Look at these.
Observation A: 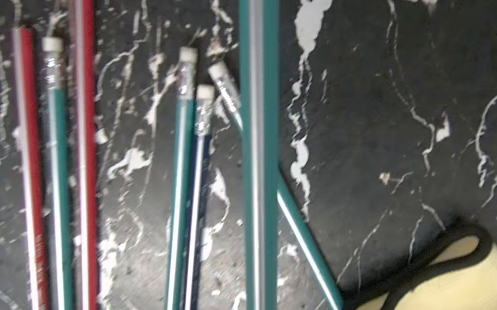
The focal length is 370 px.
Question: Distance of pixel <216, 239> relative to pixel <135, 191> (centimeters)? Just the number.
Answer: 4.5

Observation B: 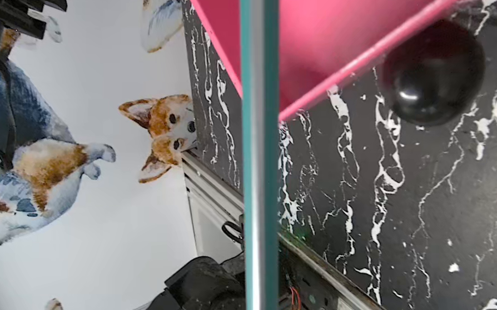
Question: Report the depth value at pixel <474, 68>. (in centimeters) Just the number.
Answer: 11.0

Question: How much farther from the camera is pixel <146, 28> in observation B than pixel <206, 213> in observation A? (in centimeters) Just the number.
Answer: 44.0

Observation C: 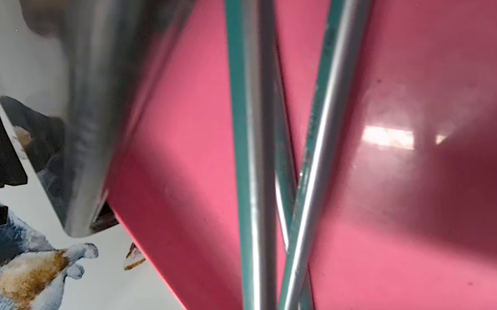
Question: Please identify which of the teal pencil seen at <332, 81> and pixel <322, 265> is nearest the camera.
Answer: teal pencil seen at <332, 81>

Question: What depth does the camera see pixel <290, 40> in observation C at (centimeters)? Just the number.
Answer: 8.9

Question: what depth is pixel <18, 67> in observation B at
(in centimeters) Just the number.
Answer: 54.4

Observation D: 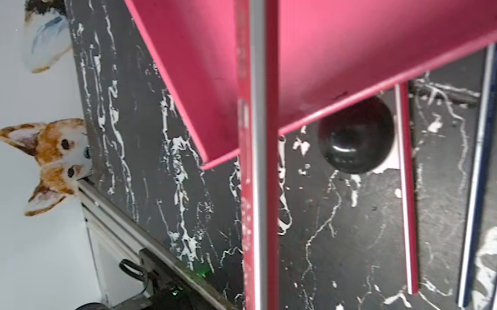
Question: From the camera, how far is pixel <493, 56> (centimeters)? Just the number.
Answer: 16.9

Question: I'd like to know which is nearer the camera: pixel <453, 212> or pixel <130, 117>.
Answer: pixel <453, 212>

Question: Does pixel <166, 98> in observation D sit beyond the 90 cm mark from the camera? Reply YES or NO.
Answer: NO

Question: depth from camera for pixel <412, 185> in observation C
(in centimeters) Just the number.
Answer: 8.4

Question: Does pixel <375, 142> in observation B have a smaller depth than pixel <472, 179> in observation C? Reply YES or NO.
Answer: NO

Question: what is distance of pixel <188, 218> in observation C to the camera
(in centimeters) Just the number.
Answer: 17.6

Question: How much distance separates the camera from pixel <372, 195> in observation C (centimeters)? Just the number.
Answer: 9.5

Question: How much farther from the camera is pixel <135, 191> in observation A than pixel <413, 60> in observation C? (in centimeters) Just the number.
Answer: 11.4

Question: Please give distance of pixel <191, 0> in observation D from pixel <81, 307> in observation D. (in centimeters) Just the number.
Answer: 34.1

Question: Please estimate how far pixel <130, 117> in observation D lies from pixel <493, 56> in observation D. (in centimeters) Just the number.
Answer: 38.5

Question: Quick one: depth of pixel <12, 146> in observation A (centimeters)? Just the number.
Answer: 18.6

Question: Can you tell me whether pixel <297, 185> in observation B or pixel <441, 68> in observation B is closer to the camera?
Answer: pixel <441, 68> in observation B

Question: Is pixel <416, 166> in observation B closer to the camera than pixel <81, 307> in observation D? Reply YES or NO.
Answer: YES

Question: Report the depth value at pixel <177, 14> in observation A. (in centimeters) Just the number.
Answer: 16.5

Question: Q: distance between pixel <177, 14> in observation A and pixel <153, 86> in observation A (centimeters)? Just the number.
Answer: 3.0

